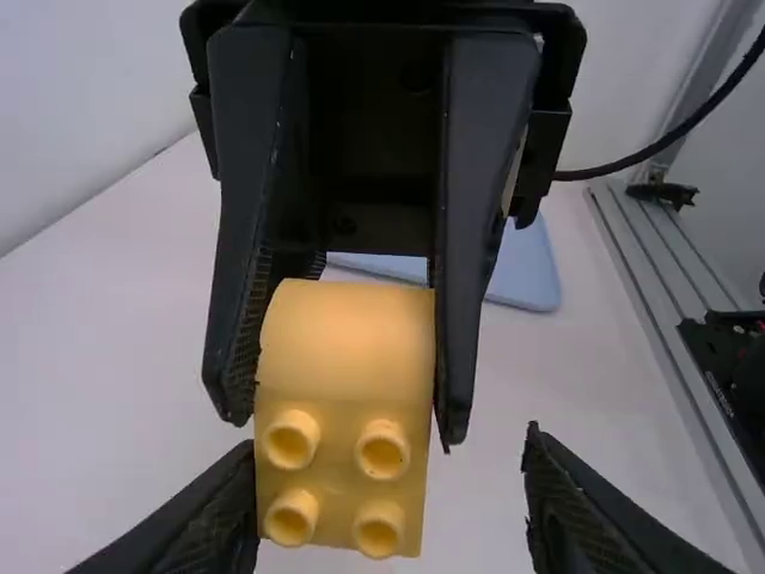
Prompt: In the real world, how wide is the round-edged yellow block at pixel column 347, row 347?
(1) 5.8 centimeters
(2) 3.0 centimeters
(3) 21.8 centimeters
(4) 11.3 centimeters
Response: 2

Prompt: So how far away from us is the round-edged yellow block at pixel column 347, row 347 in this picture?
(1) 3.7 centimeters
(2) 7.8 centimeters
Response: 2

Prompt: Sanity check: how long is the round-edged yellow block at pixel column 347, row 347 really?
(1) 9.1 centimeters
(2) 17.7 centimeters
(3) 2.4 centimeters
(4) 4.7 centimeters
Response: 4

